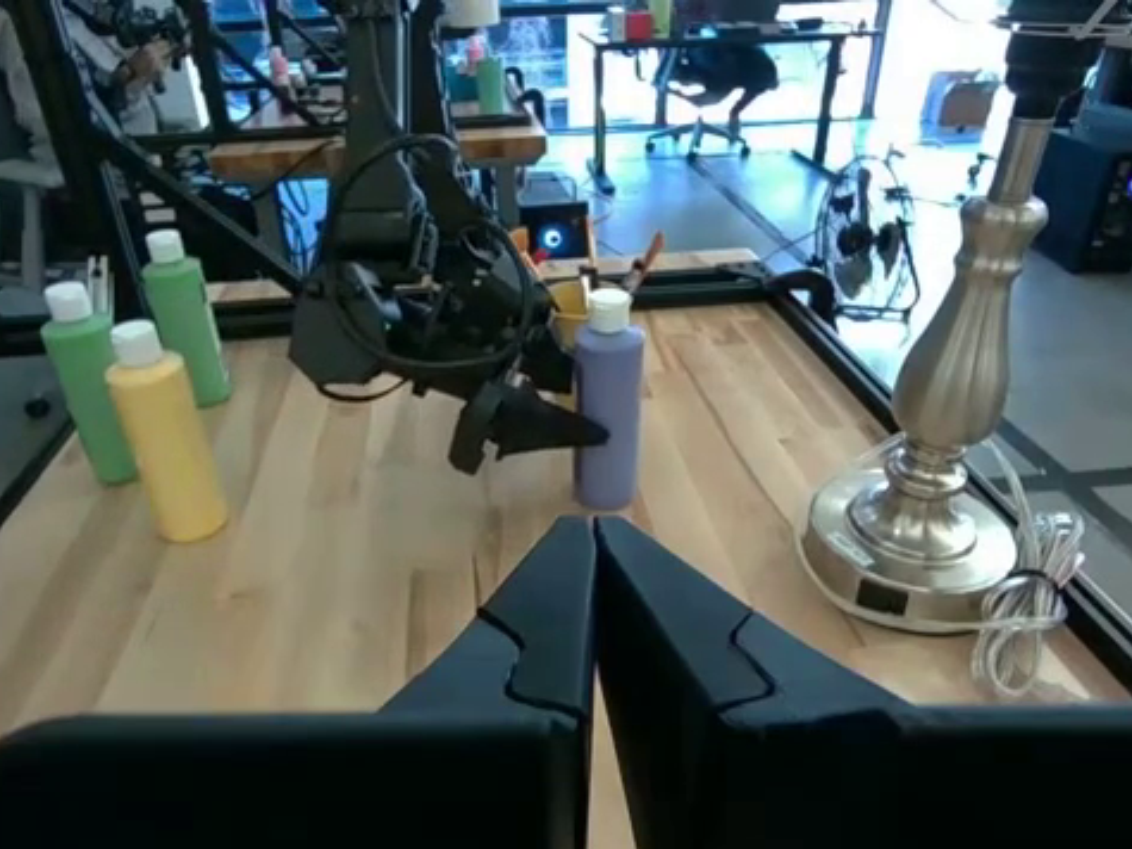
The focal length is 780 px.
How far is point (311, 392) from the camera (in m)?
0.758
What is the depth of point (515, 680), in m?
0.063
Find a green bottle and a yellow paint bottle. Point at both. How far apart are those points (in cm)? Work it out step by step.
Green bottle: pixel (172, 273), depth ≈ 66.9 cm
Yellow paint bottle: pixel (146, 377), depth ≈ 49.9 cm
Offset across the image ≈ 11.9 cm
Depth offset = 66.9 − 49.9 = 17.0 cm
Straight-line distance = √(offset across the image² + depth offset²) = √(11.9² + 17.0²) = 20.8 cm
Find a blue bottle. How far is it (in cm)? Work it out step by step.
Position in the image: (608, 344)
Edges: (577, 399), (639, 399)
Size in the image = 639 − 577 = 62 px
Physical size ≈ 4.2 cm
Distance from the camera = focal length × physical size ÷ size in the image = 780 × 4.2 ÷ 62 = 52.8 cm
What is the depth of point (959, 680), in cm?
43.5
